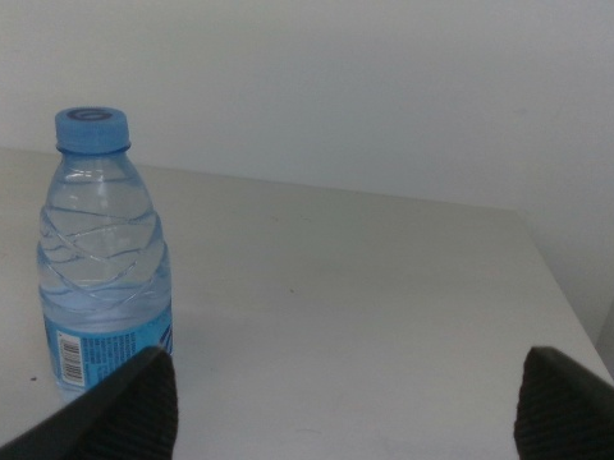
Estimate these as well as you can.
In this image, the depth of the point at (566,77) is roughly 58 cm.
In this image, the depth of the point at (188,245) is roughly 50 cm.
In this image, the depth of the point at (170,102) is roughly 63 cm.
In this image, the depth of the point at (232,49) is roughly 59 cm.
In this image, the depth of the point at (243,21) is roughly 58 cm.
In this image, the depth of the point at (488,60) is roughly 58 cm.
